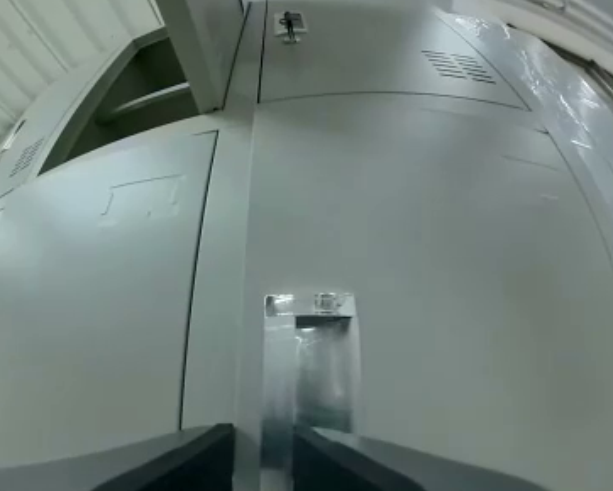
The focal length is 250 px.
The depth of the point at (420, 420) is 4 in.
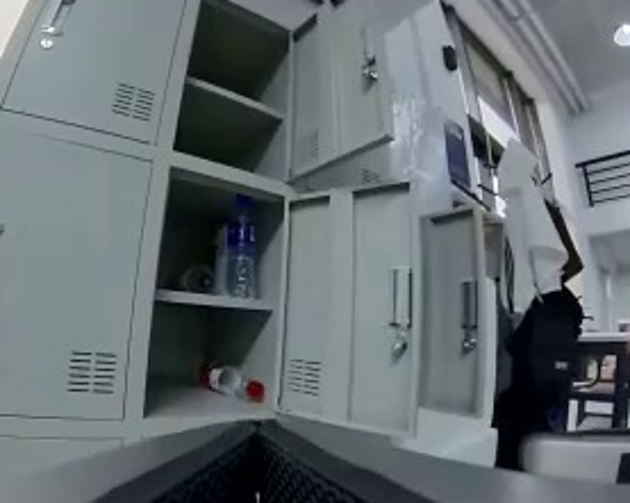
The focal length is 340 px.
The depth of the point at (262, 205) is 31 in.
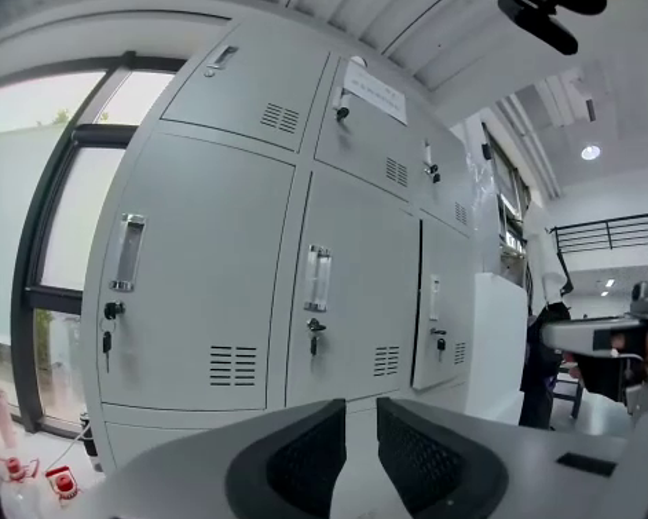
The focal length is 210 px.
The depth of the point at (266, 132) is 15 in.
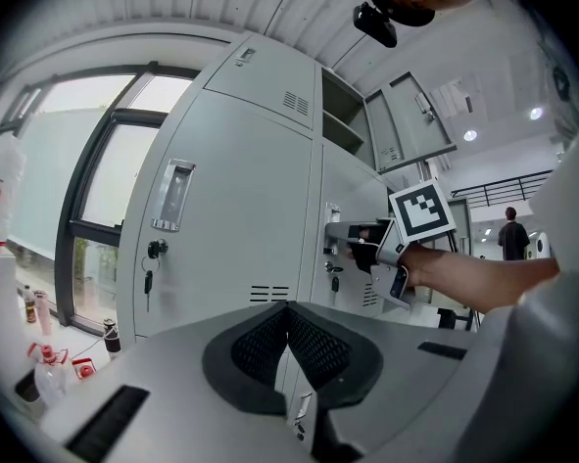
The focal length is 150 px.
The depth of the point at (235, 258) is 8 in.
